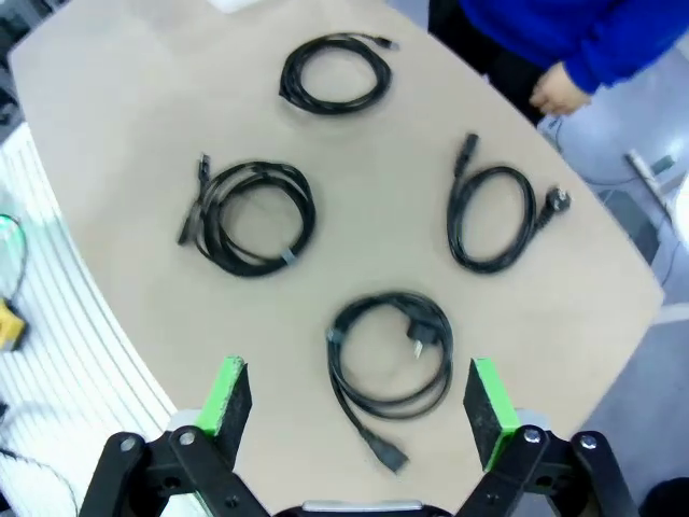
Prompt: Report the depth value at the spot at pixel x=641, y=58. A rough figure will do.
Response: 40 cm

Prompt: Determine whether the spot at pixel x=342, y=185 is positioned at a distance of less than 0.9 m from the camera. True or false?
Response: true

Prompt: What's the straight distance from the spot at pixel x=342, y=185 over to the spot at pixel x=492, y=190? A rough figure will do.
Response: 19 cm

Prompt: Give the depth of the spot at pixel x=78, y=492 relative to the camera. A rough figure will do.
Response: 49 cm

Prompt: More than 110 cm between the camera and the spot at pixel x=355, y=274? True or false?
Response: false

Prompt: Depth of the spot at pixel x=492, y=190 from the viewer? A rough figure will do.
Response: 47 cm

